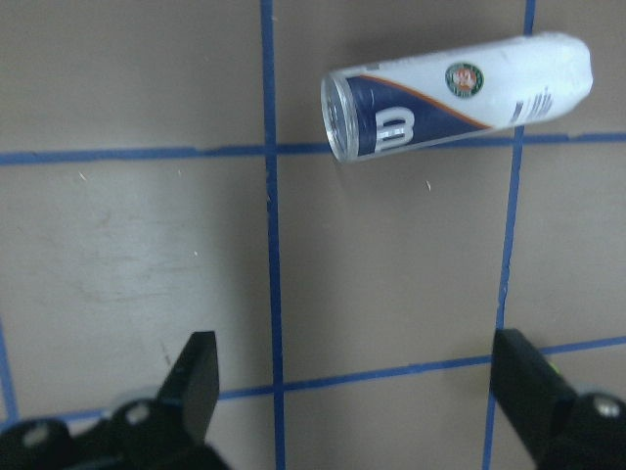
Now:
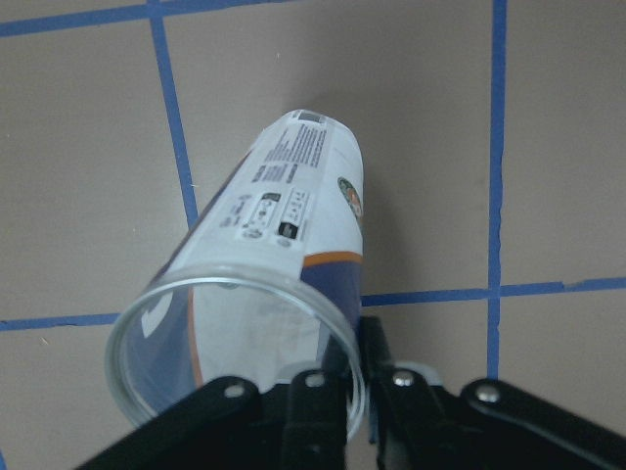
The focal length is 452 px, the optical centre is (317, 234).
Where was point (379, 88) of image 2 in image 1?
out of view
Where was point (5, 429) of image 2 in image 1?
out of view
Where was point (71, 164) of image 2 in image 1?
out of view
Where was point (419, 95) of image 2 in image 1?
out of view
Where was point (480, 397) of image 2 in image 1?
on the gripper
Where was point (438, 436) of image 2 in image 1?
on the gripper
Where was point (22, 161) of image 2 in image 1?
out of view
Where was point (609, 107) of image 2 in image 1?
out of view
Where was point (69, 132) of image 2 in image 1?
out of view
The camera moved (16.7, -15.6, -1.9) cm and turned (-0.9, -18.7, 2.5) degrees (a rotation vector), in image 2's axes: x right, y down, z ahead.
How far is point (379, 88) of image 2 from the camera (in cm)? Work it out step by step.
Same point in image 1: out of view, so can't triangulate
Depth ~ 31.0 cm
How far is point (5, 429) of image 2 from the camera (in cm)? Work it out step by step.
Same point in image 1: out of view, so can't triangulate
Depth ~ 40.7 cm
